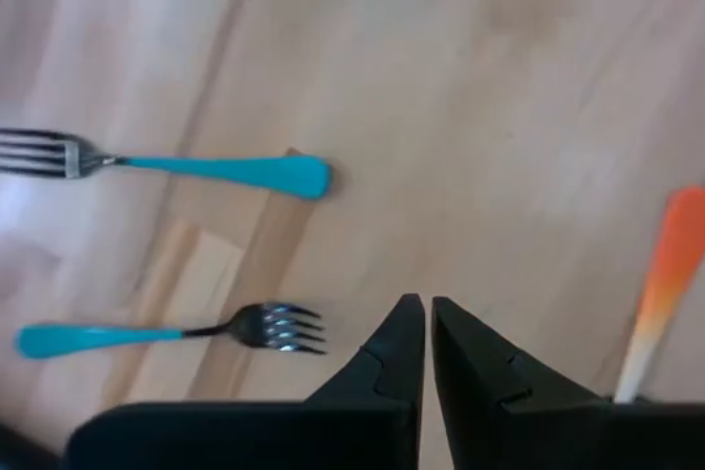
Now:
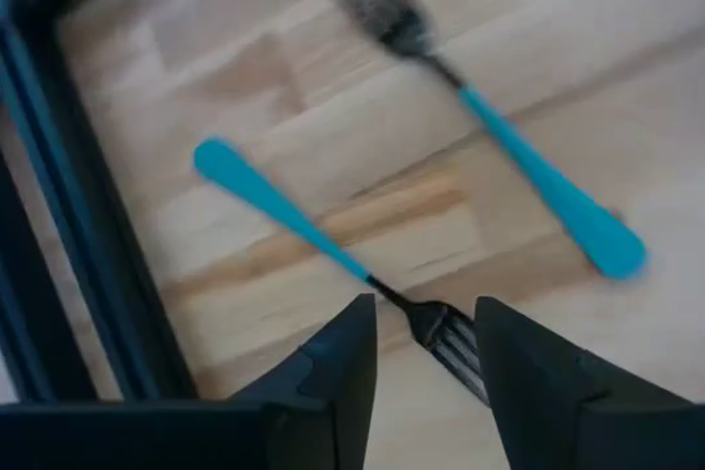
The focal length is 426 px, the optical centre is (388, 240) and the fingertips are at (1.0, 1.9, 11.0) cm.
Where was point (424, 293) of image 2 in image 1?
[229, 311]
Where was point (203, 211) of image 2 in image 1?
[59, 383]
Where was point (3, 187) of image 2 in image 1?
out of view
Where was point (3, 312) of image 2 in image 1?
out of view
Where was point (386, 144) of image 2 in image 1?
[126, 236]
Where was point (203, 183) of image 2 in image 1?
[45, 364]
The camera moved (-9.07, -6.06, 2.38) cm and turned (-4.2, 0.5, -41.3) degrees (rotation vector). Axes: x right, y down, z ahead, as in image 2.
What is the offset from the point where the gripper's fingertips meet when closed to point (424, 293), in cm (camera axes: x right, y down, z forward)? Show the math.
Match in image 1: (229, 311)
Lens distortion: small
With the camera's turn undone = (229, 311) rotated by (4.2, -0.5, 41.3) degrees = (228, 158)
Disparity in x = 228 - 424 = -196 px
Pixels from centre = 228 - 388 = -160 px
Depth = (focal length * move right - pixels from centre * move ahead) / disparity = (426 * (-9.07) - (-160) * 2.38) / (-196) = (-3863.82 - (-380.8)) / (-196) = -3483.02 / (-196) = 17.8 cm
Right of the camera = (x - centre x) * depth / focal length = (424 - 388) * 17.8 / 426 = 1.5 cm
Down from the camera = (y - centre y) * depth / focal length = (293 - 240) * 17.8 / 426 = 2.2 cm
From the fingertips = (right, down, depth) - fingertips = (1.5, 2.2, 17.8) - (1.0, 1.9, 11.0) = (0.5, 0.3, 6.8) cm
Would the fingertips close on that exact spot? no
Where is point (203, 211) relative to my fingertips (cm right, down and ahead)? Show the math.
Match in image 1: (59, 383)
Lens distortion: small
With the camera's turn undone = (59, 383) rotated by (4.2, -0.5, 41.3) degrees = (52, 99)
Disparity in x = 52 - 203 = -151 px
Pixels from centre = 52 - 388 = -336 px
Depth = (focal length * move right - pixels from centre * move ahead) / disparity = (426 * (-9.07) - (-336) * 2.38) / (-151) = (-3863.82 - (-799.68)) / (-151) = -3064.14 / (-151) = 20.3 cm
Right of the camera = (x - centre x) * depth / focal length = (203 - 388) * 20.3 / 426 = -8.8 cm
Down from the camera = (y - centre y) * depth / focal length = (211 - 240) * 20.3 / 426 = -1.4 cm
From the fingertips = (right, down, depth) - fingertips = (-8.8, -1.4, 20.3) - (1.0, 1.9, 11.0) = (-9.8, -3.3, 9.3) cm
Would the fingertips close on that exact spot? no
